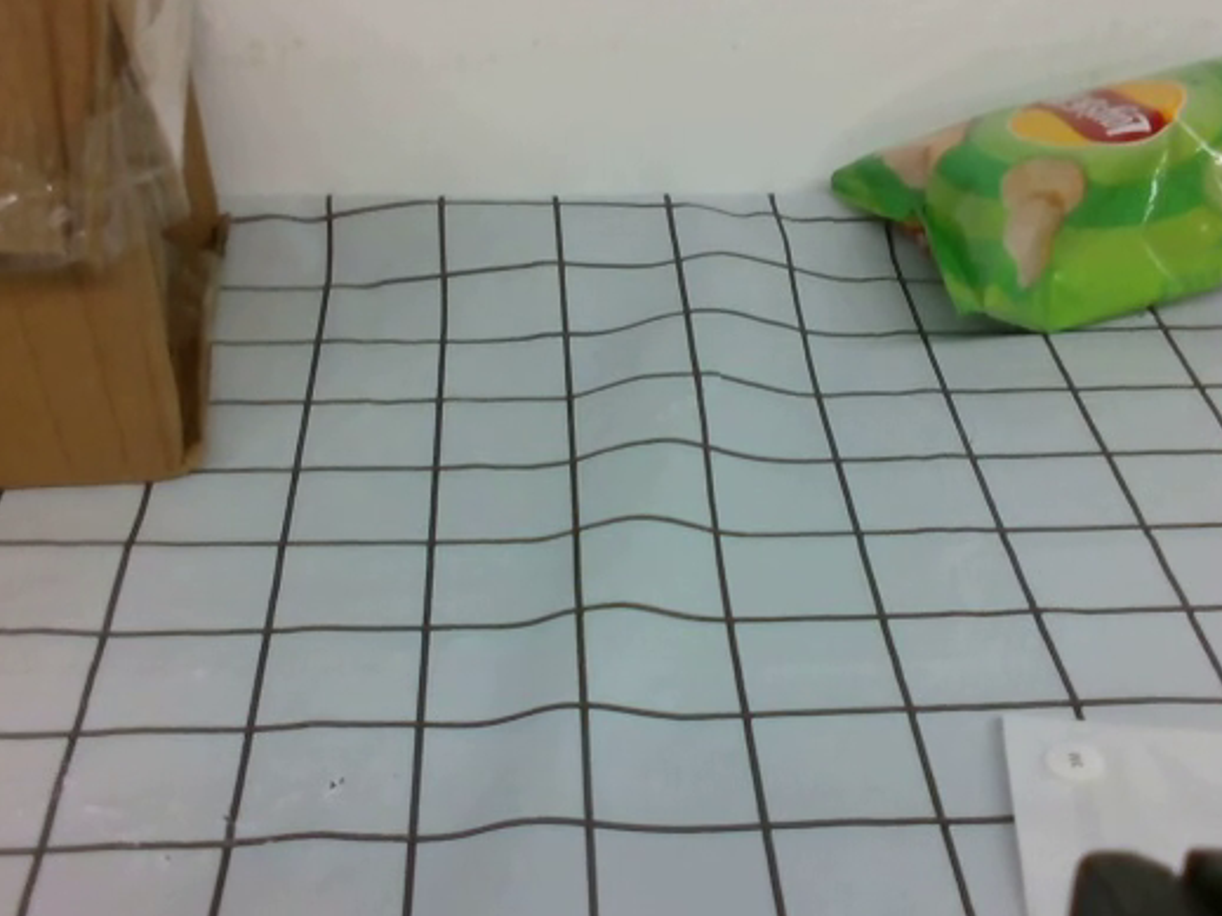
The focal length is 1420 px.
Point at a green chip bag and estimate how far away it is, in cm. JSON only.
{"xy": [1121, 198], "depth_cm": 57.3}
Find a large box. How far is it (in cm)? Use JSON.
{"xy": [29, 330], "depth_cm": 45.2}
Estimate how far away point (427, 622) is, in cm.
46.8
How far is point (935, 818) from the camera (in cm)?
41.8
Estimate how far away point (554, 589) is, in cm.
48.0
